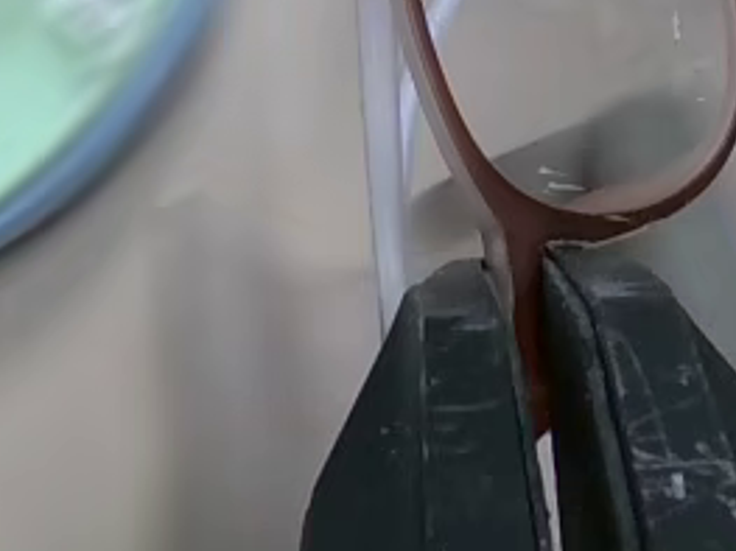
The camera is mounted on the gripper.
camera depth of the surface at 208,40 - 0.26 metres
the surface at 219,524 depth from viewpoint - 0.22 metres
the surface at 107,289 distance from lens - 0.25 metres
